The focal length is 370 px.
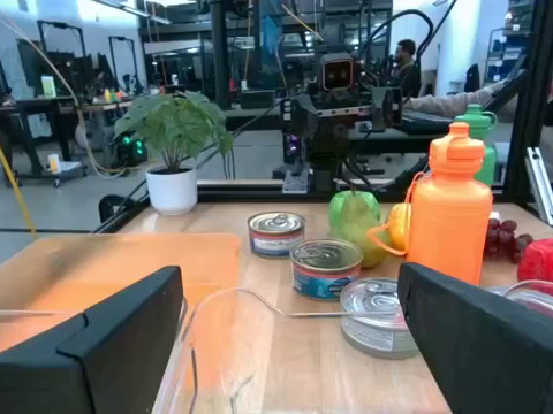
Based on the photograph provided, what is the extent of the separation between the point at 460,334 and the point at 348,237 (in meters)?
0.400

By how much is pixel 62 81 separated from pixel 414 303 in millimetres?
4544

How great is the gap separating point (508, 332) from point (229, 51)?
1.249 meters

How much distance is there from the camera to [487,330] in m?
0.073

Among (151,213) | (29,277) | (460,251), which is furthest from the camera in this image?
(151,213)

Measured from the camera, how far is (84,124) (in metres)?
4.343

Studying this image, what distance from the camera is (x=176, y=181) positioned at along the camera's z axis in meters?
0.664

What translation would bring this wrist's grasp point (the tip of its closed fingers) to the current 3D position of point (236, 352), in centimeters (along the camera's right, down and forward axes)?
(-4.2, 11.7, 23.9)

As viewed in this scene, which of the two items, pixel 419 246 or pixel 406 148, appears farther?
pixel 406 148

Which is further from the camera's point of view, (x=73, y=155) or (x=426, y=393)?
(x=73, y=155)

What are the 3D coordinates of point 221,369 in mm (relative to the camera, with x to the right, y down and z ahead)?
(-49, 145, 328)

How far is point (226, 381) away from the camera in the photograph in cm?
31.6

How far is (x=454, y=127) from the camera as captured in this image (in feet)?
1.191

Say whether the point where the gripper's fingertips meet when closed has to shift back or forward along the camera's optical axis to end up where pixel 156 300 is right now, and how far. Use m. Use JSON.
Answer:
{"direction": "back", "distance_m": 0.027}

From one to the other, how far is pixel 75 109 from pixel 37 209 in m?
1.506

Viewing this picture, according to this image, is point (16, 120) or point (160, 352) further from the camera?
point (16, 120)

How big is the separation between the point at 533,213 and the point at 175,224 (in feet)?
2.084

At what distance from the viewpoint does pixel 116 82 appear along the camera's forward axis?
15.886ft

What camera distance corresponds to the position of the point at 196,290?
1.479ft

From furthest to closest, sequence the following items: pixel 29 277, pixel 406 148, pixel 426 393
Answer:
pixel 406 148
pixel 29 277
pixel 426 393

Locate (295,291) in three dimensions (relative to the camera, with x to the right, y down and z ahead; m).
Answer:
(0.022, 0.101, 0.448)

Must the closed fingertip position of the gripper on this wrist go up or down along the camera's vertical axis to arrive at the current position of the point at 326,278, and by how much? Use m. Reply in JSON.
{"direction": "down", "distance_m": 0.058}

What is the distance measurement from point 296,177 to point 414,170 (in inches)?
9.58

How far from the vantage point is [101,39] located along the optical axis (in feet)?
15.802

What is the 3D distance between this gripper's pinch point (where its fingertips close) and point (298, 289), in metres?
0.334

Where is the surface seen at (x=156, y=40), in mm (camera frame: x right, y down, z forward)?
(-1615, -2229, 4913)

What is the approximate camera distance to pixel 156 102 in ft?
2.034
